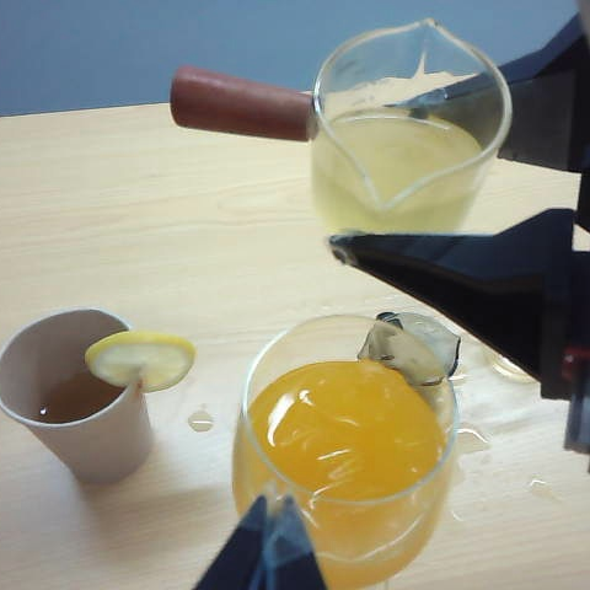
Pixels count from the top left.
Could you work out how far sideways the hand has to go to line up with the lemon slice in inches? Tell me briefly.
Best guess: 3.4 in to the left.
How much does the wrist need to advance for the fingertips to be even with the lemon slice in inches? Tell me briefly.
6.7 in.
